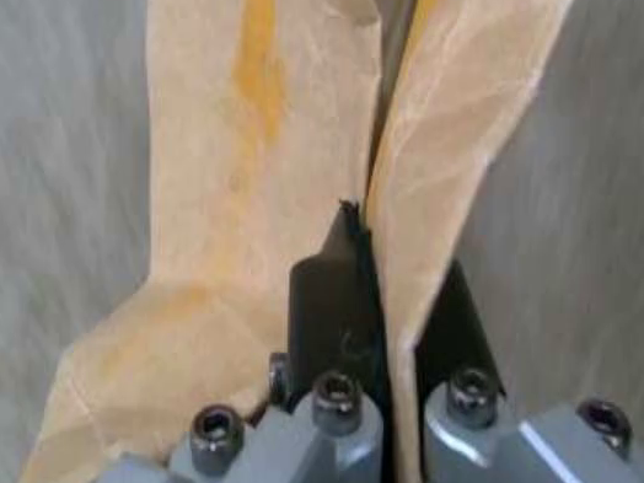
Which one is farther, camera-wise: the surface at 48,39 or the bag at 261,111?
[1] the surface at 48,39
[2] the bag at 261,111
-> 1
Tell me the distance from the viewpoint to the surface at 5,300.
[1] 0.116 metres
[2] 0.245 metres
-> 2
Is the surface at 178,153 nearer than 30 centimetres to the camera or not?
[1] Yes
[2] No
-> 1
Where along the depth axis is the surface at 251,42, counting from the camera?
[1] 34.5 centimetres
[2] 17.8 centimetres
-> 2
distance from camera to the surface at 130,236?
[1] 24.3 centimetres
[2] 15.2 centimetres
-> 1
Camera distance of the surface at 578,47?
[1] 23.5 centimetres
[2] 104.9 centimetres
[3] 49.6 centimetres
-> 1
